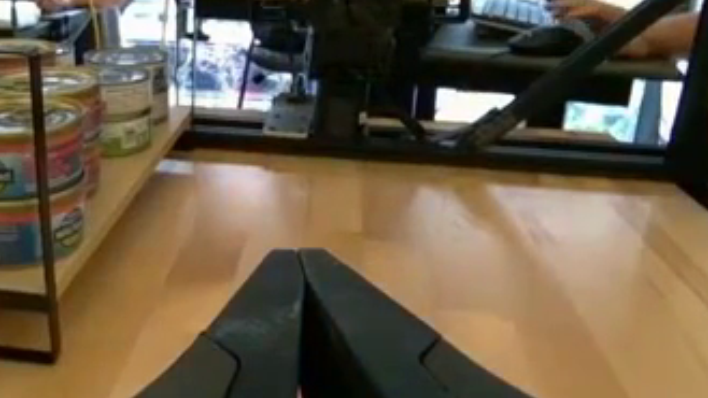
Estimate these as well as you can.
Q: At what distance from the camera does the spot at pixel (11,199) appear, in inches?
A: approx. 14.3 inches
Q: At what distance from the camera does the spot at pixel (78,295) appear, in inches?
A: approx. 17.5 inches
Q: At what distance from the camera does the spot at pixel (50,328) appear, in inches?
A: approx. 14.5 inches
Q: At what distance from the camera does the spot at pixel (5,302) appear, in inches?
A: approx. 14.3 inches
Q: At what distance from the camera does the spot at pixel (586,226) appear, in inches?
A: approx. 25.3 inches
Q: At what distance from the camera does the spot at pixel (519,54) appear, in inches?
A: approx. 40.6 inches
